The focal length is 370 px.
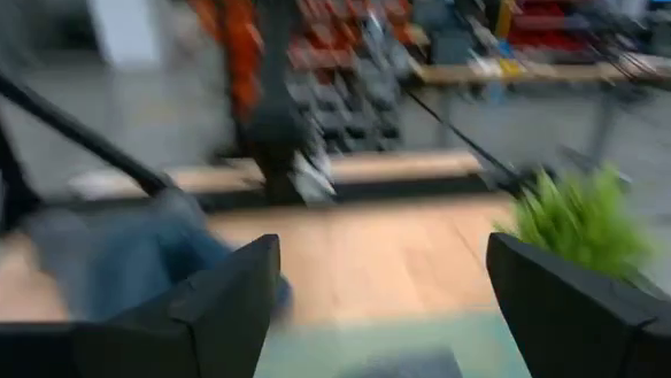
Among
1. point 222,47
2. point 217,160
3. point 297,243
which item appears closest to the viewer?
point 297,243

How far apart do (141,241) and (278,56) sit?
331mm

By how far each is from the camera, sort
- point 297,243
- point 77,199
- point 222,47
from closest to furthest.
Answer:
point 297,243 → point 77,199 → point 222,47

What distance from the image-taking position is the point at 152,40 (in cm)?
465.1

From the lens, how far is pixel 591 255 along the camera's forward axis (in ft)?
0.934

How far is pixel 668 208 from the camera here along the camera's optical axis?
7.509 ft

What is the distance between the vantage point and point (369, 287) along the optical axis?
0.423 meters

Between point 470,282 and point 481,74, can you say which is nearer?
point 470,282

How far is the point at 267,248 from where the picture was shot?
92mm

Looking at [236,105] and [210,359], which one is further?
[236,105]

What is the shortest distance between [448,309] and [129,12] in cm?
539.5

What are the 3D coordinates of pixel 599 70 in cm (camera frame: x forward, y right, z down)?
(222.6, 163.8, -73.5)

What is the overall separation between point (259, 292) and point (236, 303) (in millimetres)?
13

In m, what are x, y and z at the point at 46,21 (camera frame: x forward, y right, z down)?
(4.421, -3.433, -1.994)

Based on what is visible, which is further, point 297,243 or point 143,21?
point 143,21

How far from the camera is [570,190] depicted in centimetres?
30.8

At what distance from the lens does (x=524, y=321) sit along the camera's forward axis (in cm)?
8.5

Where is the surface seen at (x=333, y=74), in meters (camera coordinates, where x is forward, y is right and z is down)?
(2.164, -0.009, -0.673)

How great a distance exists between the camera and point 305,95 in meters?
2.172

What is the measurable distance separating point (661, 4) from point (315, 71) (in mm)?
4792

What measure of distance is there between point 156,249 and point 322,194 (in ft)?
0.905

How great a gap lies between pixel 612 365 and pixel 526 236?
278mm

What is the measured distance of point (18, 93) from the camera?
459 mm
